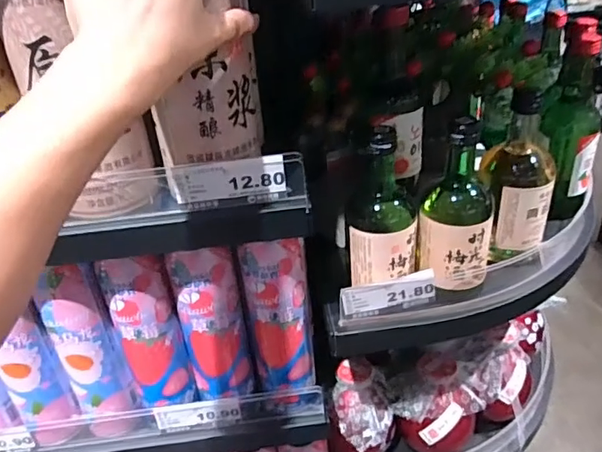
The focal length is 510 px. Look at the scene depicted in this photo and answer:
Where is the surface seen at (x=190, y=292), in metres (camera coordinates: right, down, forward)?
(-0.105, 0.063, 0.483)

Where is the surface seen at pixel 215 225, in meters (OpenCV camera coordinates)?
(-0.072, 0.000, 0.431)

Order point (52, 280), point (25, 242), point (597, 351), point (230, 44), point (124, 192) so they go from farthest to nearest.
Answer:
point (597, 351) → point (52, 280) → point (124, 192) → point (230, 44) → point (25, 242)

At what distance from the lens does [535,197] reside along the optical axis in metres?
0.527

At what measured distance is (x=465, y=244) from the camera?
1.596ft

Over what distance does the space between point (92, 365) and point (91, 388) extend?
0.037 metres

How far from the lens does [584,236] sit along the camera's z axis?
23.16 inches

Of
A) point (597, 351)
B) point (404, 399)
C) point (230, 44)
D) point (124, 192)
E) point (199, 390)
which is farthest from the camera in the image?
point (597, 351)

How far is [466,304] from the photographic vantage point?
537mm

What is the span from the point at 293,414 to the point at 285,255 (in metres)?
0.204

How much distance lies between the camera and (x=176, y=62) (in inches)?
11.72

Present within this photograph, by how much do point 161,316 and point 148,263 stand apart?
0.061 meters

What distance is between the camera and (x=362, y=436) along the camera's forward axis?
0.635 meters

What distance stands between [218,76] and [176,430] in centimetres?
39.6

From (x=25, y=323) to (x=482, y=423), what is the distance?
23.42 inches

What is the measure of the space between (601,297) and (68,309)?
2.326 metres

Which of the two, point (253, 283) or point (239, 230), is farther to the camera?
point (253, 283)

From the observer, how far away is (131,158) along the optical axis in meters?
0.423

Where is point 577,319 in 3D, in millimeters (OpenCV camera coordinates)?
(1031, 348, 1904)

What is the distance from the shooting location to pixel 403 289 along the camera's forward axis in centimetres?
49.6

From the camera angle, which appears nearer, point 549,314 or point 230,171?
point 230,171

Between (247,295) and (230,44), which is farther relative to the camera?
(247,295)

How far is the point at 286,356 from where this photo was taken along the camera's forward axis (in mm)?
539
